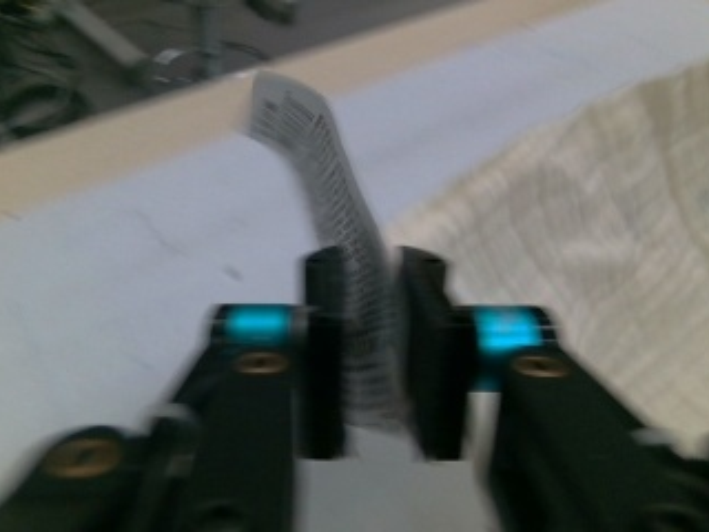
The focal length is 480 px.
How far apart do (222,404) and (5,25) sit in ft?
5.224

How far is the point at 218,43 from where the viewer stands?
1400mm

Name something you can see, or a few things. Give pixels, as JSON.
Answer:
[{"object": "grey printed label", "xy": [342, 222]}]

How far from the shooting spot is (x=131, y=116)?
29.5 centimetres

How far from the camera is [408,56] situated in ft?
1.211

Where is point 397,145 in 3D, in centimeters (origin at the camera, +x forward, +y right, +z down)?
(30.5, 2.7, -7.6)

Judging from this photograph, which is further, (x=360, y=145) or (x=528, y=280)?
(x=360, y=145)

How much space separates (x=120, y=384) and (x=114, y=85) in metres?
1.431

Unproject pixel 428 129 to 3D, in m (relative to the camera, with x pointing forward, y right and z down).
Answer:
(0.319, 0.048, -0.089)

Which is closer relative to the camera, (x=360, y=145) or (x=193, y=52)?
(x=360, y=145)

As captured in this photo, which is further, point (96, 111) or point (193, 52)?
point (193, 52)

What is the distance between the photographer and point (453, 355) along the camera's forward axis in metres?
0.079

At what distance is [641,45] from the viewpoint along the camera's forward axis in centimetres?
42.1

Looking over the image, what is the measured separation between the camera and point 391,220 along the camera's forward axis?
0.266 meters

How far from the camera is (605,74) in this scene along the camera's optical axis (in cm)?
38.5

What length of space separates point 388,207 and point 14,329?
19.3 cm

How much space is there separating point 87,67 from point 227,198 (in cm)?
146.0

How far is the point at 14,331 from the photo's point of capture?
0.202 meters
